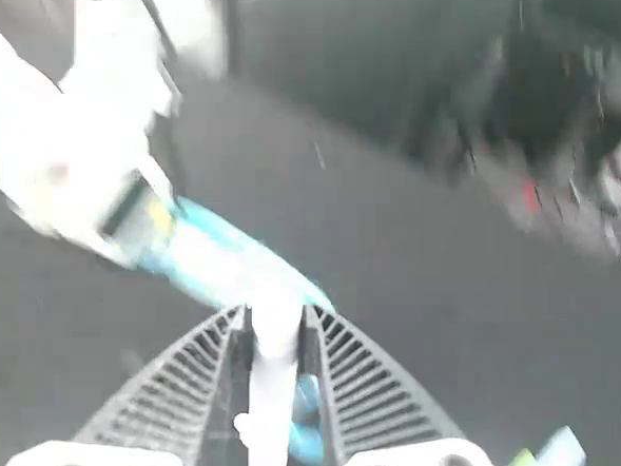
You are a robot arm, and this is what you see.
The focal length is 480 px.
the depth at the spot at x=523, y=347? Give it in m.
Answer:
around 0.417 m
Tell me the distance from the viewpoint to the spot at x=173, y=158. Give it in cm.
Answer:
around 49.9 cm
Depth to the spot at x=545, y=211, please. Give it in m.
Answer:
around 1.510 m
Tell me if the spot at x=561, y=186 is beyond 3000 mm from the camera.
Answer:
no
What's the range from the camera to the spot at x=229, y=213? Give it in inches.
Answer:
around 18.4 in
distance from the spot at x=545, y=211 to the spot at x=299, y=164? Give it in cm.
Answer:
around 123.9 cm
